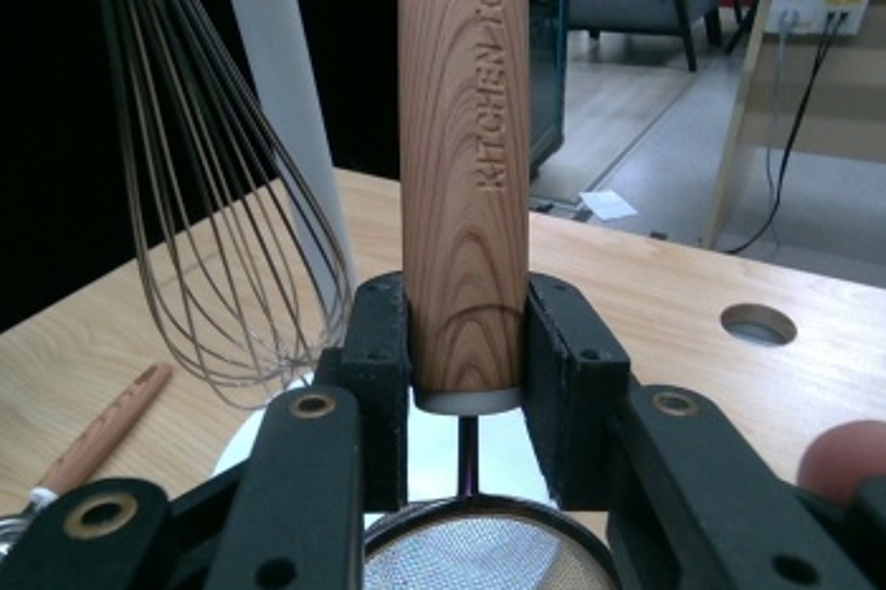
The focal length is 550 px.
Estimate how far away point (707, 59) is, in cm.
295.2
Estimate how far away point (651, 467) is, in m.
0.064
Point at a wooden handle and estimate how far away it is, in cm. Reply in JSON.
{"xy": [464, 39], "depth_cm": 8.9}
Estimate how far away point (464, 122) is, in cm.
9.0
